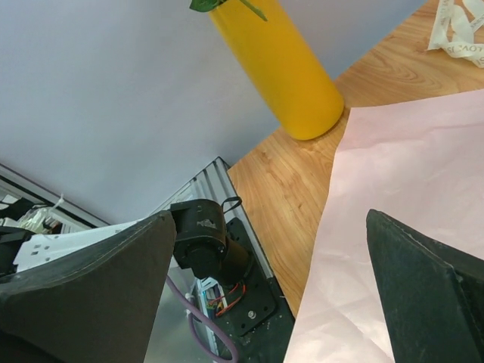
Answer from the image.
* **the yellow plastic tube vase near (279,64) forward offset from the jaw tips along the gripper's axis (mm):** 368
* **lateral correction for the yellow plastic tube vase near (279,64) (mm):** right 17
